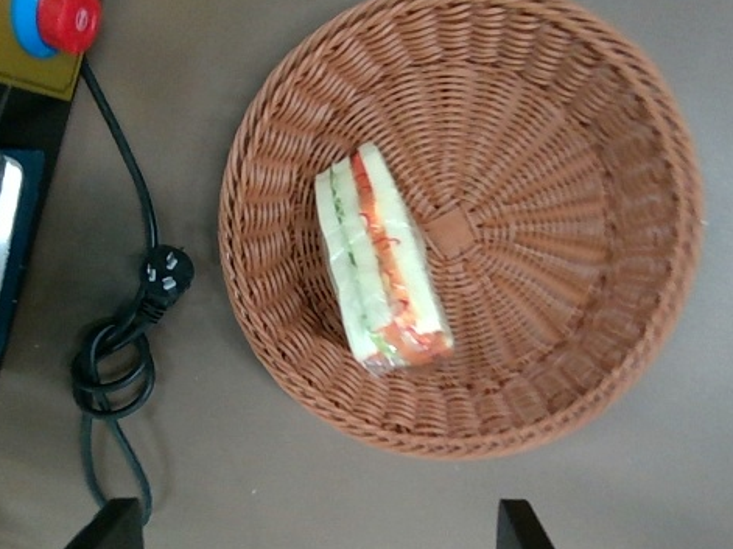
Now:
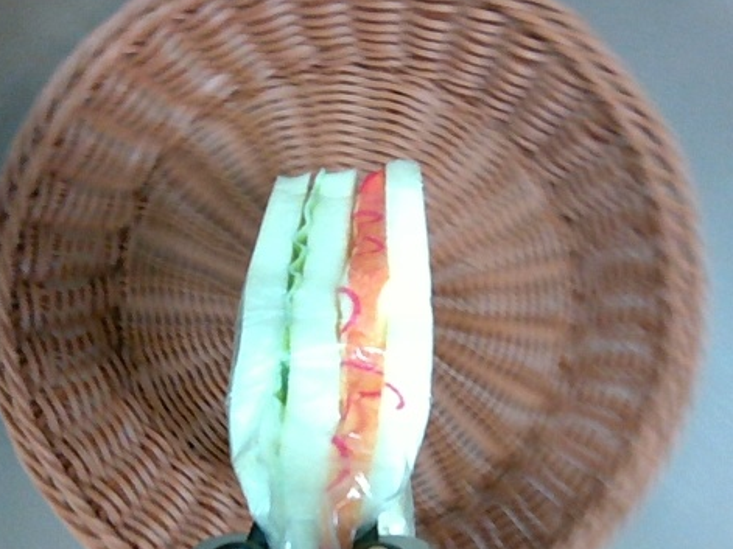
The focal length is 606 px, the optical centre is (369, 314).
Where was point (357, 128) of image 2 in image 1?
[424, 109]
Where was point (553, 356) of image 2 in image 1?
[602, 222]
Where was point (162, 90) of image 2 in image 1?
[294, 128]
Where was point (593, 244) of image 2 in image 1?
[607, 136]
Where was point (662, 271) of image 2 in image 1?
[659, 141]
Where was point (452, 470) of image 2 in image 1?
[553, 319]
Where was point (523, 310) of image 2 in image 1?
[571, 196]
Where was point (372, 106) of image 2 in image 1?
[429, 91]
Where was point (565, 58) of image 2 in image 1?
[551, 21]
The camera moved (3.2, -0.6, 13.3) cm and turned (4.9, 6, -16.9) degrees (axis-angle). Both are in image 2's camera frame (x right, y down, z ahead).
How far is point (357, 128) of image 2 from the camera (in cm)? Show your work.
In image 1: (424, 109)
Lens distortion: small
Corrected for the turn = (424, 109) rotated by (-4.9, -6, 16.9) degrees = (409, 181)
Parallax in y = 181 - 128 = 53 px
Pixels from centre = 181 - 314 = -133 px
Depth = (focal length * move down - pixels from centre * move ahead) / parallax = (606 * (-0.6) - (-133) * 13.3) / 53 = (-363.6 - (-1768.9)) / 53 = 1405.3 / 53 = 26.5 cm
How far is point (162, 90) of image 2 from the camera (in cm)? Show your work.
In image 1: (294, 128)
Lens distortion: small
Corrected for the turn = (294, 128) rotated by (-4.9, -6, 16.9) degrees = (282, 158)
Parallax in x = 282 - 162 = 120 px
Pixels from centre = 282 - 369 = -87 px
Depth = (focal length * move right - pixels from centre * move ahead) / parallax = (606 * 3.2 - (-87) * 13.3) / 120 = (1939.2 - (-1157.1)) / 120 = 3096.3 / 120 = 25.8 cm
